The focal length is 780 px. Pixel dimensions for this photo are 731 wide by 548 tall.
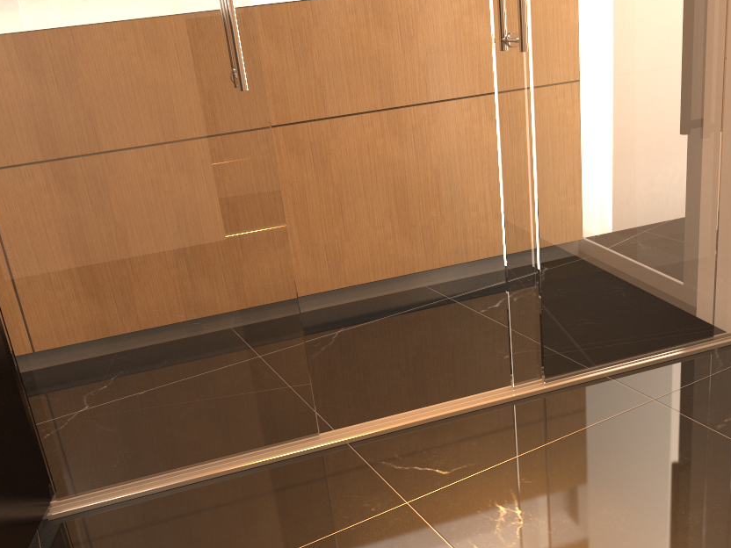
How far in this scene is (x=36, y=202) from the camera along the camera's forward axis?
222cm

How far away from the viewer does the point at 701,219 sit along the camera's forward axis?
2837 millimetres

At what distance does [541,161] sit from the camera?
259 centimetres

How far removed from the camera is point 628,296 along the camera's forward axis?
2844mm

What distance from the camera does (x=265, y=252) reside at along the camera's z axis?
8.03ft

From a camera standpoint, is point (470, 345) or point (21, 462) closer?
point (21, 462)

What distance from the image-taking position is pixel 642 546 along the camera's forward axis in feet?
6.61

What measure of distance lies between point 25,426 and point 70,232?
0.61 m

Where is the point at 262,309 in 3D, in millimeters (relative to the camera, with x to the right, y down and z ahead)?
(-330, 114, 2499)

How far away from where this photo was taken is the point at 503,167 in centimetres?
259

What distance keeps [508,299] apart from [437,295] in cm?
118

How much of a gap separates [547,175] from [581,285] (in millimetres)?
439

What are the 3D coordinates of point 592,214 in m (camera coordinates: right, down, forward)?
(0.79, -0.21, 2.70)

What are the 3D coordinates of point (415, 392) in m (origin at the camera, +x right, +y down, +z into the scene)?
(0.19, 0.45, 2.97)

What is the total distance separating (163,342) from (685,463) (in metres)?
1.65

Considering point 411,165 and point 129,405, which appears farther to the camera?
point 411,165

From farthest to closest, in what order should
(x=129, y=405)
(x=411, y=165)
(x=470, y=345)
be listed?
(x=411, y=165)
(x=470, y=345)
(x=129, y=405)

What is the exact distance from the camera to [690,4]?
258cm

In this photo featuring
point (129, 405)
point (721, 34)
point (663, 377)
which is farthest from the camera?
point (663, 377)

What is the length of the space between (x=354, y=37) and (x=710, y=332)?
1975 millimetres

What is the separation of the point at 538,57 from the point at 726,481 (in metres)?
1.41

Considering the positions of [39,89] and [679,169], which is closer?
[39,89]

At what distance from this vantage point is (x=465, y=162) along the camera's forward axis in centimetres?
386
